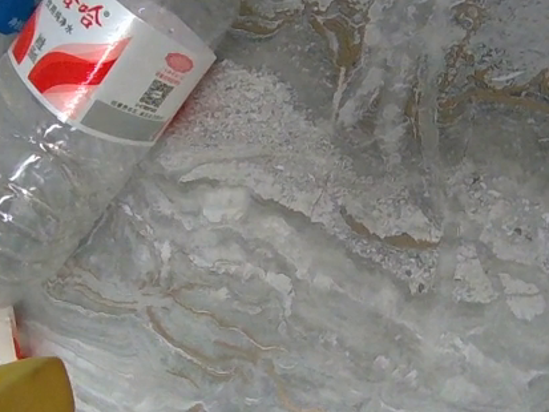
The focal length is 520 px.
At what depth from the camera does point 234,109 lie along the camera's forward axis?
0.231 m

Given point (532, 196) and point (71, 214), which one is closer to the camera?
point (532, 196)

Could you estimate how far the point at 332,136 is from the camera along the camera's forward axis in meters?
0.206

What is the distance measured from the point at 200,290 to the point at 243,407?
2.04 inches

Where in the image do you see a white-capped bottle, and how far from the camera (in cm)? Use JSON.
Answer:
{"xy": [96, 64], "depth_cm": 19.2}

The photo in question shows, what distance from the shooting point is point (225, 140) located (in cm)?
23.1

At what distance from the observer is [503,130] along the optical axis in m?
0.173

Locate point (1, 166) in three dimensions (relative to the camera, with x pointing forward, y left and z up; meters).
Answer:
(0.217, 0.109, 0.016)

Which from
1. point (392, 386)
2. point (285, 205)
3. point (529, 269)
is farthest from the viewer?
point (285, 205)

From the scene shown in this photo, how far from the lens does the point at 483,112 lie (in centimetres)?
17.7

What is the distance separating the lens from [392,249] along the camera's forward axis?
0.622 feet

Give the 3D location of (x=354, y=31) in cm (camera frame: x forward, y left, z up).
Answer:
(20.5, -3.2, 7.1)

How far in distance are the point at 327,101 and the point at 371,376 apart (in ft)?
0.352

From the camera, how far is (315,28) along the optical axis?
21.4 centimetres

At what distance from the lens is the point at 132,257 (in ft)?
0.828

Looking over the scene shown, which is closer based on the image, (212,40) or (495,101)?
(495,101)

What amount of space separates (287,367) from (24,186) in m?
0.129

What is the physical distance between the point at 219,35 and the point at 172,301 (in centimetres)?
11.9
